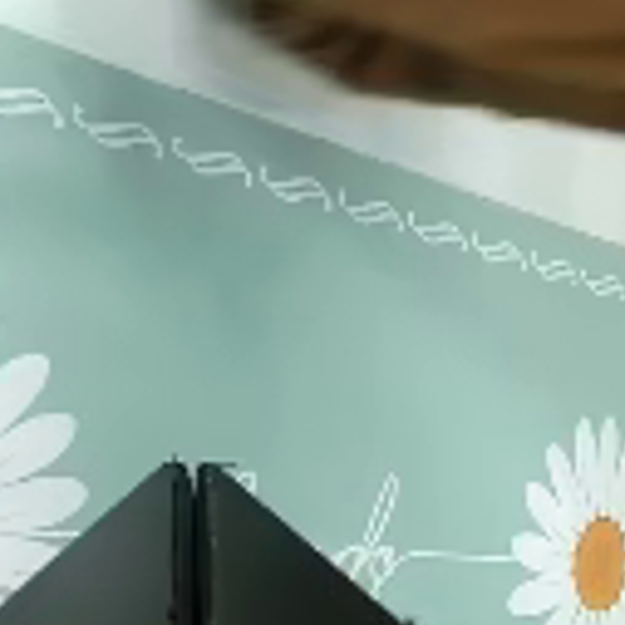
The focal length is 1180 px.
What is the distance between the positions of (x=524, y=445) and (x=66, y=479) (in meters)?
0.203

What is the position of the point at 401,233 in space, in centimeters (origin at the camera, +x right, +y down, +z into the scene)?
(3.0, -2.7, 41.2)

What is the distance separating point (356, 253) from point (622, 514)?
0.187 meters

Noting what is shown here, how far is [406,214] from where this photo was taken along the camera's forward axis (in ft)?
1.360

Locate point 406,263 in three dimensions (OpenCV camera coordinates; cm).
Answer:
(3.2, -1.7, 41.4)

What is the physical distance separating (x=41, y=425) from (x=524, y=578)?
0.221 metres

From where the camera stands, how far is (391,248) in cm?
40.9

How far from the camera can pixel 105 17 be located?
1.084 ft

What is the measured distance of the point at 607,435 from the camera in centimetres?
49.7

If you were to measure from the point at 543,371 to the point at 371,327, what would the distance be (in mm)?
97

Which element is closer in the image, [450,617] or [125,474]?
[125,474]

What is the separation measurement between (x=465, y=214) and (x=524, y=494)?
0.362 feet

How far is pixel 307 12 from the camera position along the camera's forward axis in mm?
380

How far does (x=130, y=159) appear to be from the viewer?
335mm

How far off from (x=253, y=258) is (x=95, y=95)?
0.237 feet

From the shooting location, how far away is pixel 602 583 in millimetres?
494

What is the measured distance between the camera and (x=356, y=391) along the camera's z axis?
0.397 m

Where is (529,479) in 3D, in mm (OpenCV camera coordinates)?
(82, 64, 461)

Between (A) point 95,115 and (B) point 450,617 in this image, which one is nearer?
(A) point 95,115

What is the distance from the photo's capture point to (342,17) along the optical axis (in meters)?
0.390
